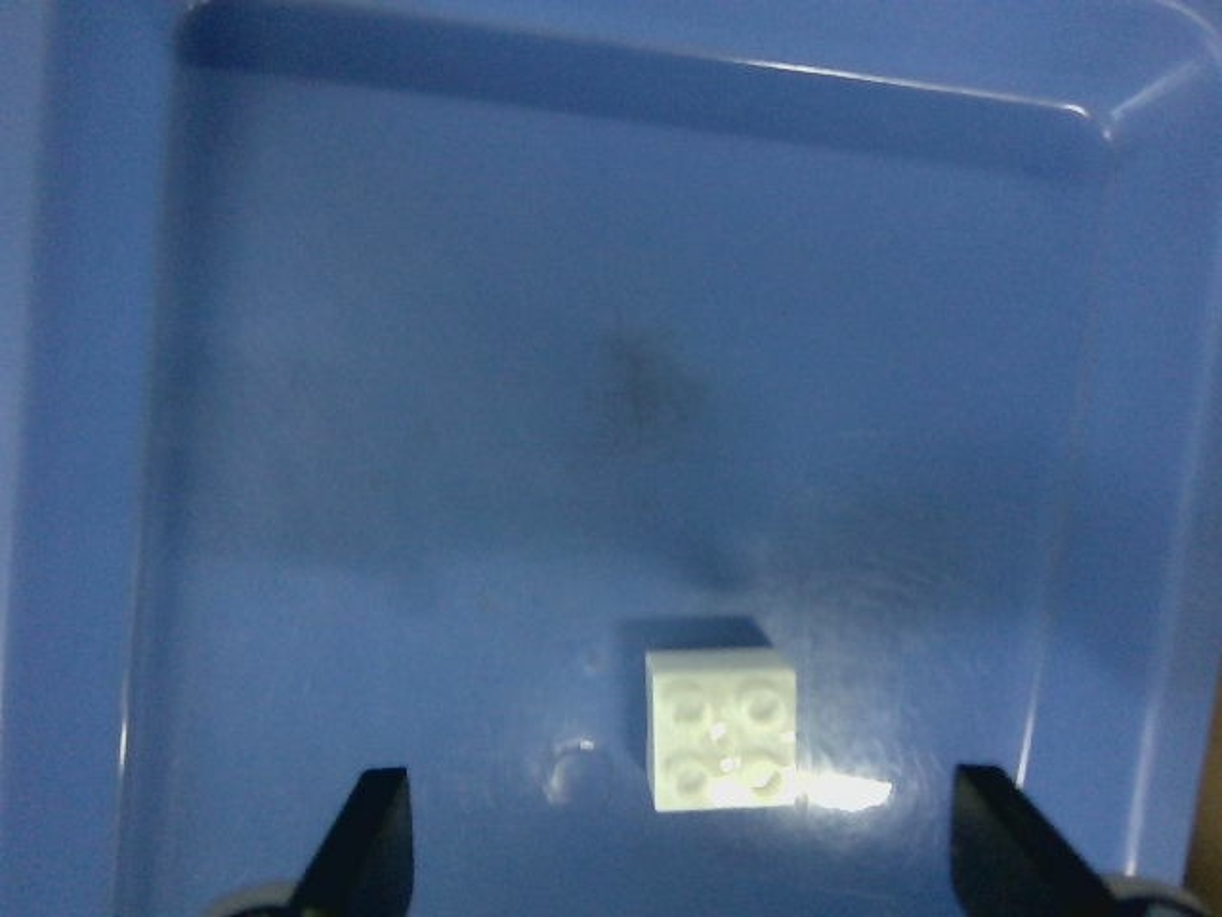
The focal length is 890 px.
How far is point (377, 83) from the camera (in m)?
0.21
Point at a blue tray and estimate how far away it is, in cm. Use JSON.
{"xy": [472, 352], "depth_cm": 21.9}
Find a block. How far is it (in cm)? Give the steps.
Pixel: (722, 705)
Endpoints: (720, 650), (723, 809)
Span in pixels = √((723 − 720)² + (809 − 650)²) = 159 px
Physical span ≈ 3.7 cm
Depth = focal length × physical span / span in pixels = 890 × 3.7 / 159 = 20.7 cm
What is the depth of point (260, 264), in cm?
21.5
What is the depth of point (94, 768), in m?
0.21
